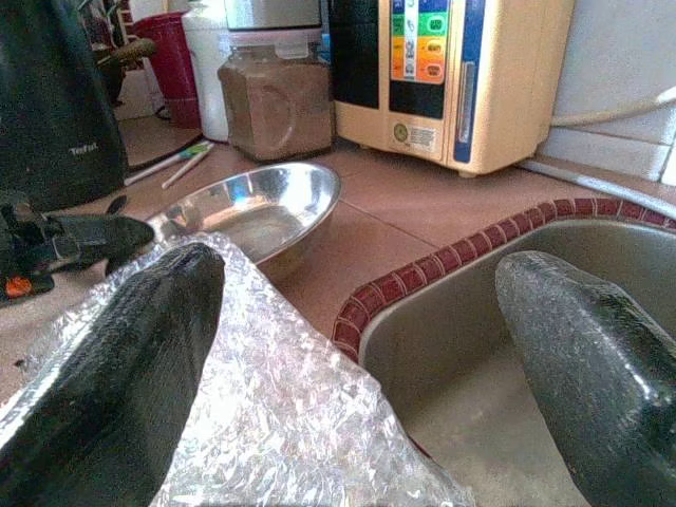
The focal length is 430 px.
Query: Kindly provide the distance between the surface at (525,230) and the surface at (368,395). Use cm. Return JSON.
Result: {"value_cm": 28.1}
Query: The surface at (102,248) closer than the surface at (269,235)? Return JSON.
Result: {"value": true}
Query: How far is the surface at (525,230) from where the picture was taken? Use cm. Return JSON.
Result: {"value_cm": 35.8}
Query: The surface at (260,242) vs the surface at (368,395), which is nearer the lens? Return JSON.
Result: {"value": "surface at (368,395)"}
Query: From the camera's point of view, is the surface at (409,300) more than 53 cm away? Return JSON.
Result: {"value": false}
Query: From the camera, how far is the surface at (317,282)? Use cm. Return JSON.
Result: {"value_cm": 28.6}
